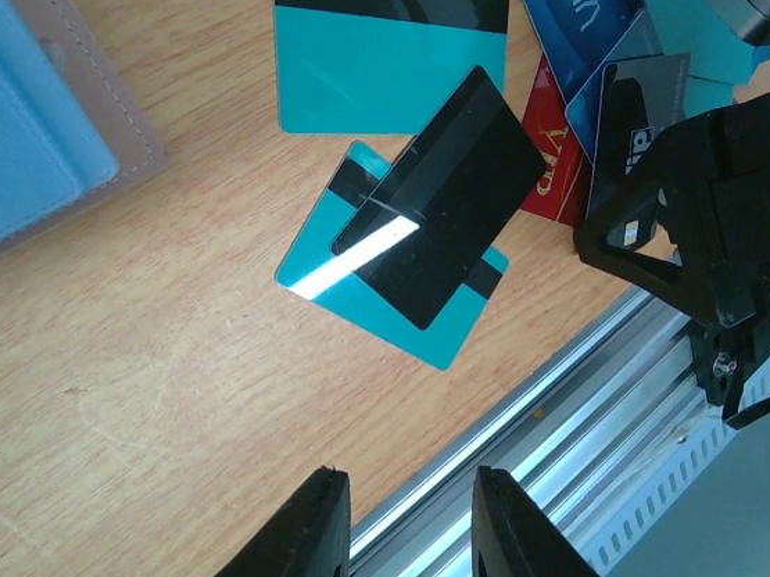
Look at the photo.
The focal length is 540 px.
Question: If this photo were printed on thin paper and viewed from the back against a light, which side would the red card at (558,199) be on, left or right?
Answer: left

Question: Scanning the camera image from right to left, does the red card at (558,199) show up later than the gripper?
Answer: no

